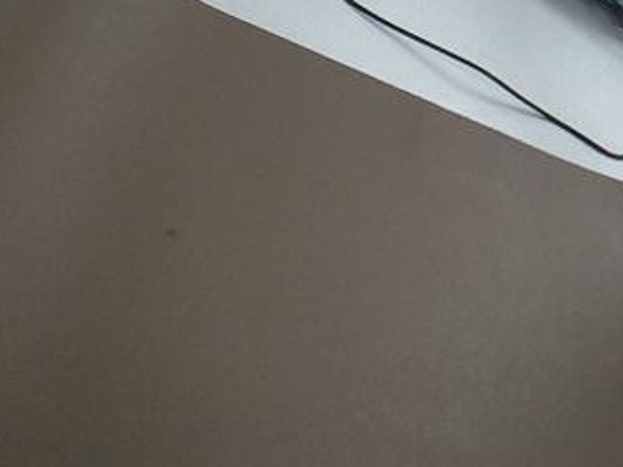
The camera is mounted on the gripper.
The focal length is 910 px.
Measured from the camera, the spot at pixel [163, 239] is 32 cm away.
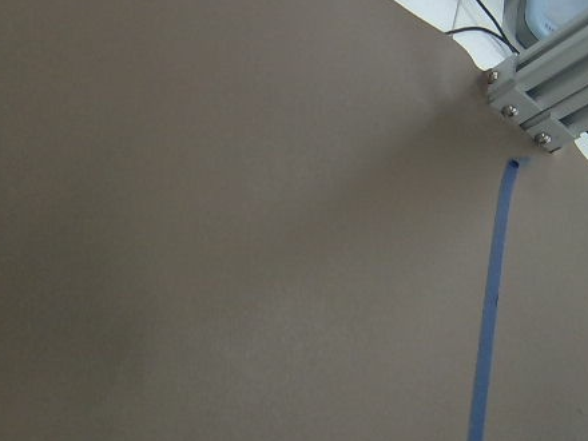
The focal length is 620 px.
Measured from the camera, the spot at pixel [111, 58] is 28 cm away.
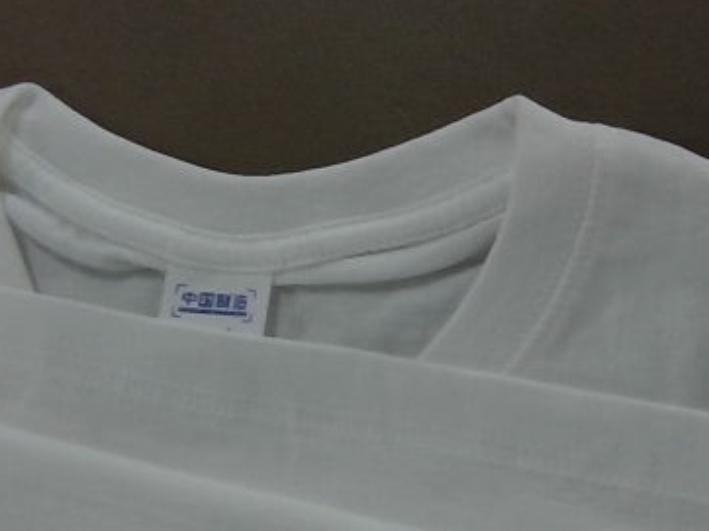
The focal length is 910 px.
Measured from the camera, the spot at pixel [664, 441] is 23 cm away.
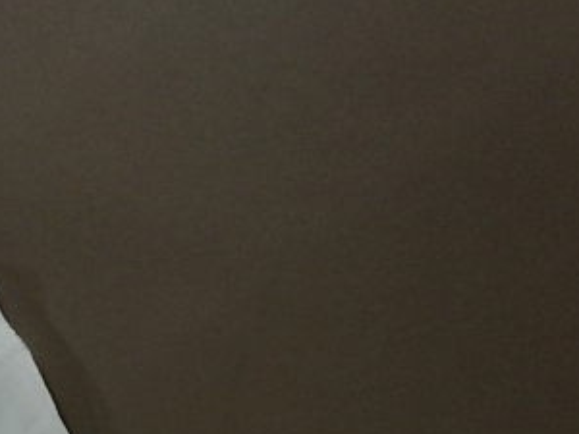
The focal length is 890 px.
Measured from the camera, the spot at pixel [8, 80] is 27 cm away.
